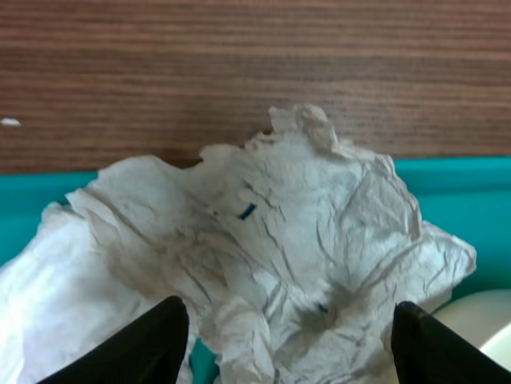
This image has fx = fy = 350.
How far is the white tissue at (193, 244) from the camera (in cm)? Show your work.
Physical size ≈ 15.4 cm
Edges: (30, 244), (467, 244)
Apparent size = 467 - 30 = 437 px
Distance from the camera = focal length · physical size / apparent size = 350 · 15.4 / 437 = 12.3 cm
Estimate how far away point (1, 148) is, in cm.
13.1
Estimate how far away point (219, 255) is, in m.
0.124
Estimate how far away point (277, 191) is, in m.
0.126
